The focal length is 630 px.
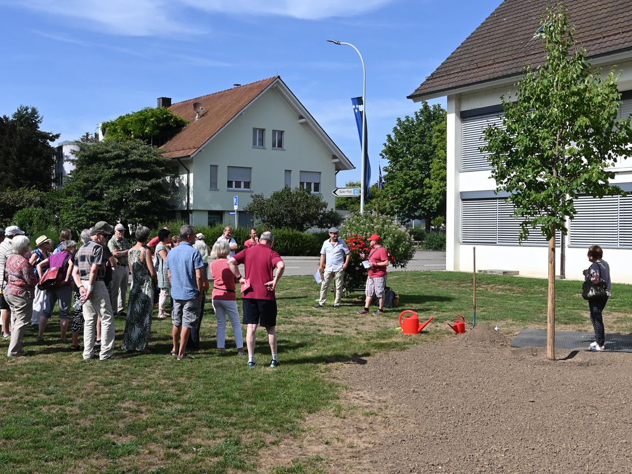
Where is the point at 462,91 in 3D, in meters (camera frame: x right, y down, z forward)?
(5.28, -5.26, 22.81)

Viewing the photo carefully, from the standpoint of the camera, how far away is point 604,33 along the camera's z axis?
764 inches

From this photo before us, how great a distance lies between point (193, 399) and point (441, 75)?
1973cm

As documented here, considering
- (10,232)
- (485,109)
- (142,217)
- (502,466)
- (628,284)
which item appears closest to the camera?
(502,466)

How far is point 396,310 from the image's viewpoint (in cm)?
1389

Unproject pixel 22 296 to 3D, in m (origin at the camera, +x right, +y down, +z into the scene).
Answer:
(-4.10, 0.84, 8.82)

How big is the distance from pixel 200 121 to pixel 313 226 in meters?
11.7

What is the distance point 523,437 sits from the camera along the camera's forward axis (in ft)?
18.4

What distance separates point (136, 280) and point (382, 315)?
19.0 ft

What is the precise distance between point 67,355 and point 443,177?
2096 inches

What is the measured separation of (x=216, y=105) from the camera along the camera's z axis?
45.3 m

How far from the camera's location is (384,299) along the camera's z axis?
13964 millimetres

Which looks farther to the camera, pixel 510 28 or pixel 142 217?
pixel 142 217

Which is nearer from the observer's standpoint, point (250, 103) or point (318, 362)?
point (318, 362)

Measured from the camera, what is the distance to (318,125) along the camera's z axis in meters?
44.8

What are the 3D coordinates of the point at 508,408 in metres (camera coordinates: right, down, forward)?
(1.96, 1.75, 6.49)

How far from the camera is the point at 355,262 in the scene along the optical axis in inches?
580

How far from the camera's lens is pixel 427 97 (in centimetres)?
2390

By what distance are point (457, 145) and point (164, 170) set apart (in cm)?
2297

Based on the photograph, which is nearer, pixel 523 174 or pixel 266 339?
pixel 523 174

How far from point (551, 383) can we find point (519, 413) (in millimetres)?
1445

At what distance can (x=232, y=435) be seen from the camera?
5.62 meters

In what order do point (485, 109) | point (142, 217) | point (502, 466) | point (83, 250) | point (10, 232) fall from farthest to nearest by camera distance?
1. point (142, 217)
2. point (485, 109)
3. point (10, 232)
4. point (83, 250)
5. point (502, 466)
